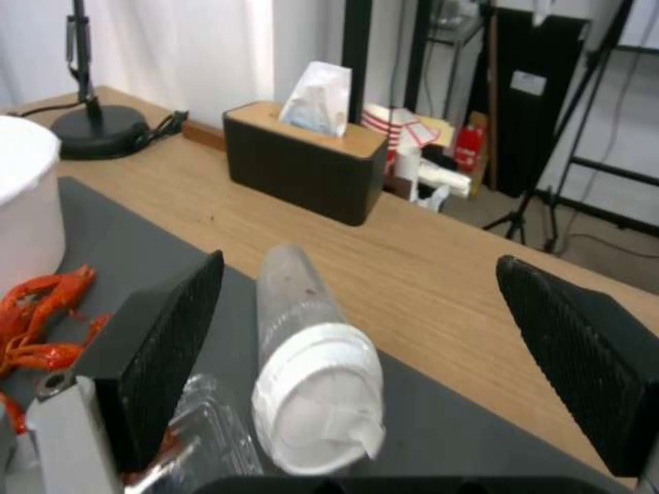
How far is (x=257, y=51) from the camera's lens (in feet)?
1.71

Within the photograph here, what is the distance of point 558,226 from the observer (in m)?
2.02

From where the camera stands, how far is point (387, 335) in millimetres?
337

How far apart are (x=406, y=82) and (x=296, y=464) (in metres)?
1.04

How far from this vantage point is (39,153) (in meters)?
0.36

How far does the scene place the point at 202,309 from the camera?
10.5cm

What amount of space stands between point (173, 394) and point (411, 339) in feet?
0.92

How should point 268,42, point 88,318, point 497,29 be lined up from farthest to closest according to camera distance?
point 497,29
point 268,42
point 88,318

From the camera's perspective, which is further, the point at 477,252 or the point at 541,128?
the point at 541,128

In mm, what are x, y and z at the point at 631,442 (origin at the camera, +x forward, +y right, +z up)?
(71, 65, -31)

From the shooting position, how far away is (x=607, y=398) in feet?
0.25

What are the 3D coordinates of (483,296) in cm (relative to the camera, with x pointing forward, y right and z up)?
(39.0, 18.0, -4.3)

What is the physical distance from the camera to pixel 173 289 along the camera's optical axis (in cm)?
9.2

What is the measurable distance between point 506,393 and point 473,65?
2.10 metres

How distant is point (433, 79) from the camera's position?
138.7cm

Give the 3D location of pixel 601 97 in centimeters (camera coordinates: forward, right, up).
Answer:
(191.3, 157.7, 65.3)

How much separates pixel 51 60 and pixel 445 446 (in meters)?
1.06

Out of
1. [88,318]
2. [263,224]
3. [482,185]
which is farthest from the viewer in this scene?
[482,185]

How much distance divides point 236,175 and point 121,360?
0.46 meters

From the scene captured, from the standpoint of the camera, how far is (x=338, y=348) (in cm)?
20.4

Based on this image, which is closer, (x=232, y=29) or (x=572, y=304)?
(x=572, y=304)

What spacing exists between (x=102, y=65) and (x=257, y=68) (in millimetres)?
446

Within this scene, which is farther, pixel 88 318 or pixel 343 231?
pixel 343 231
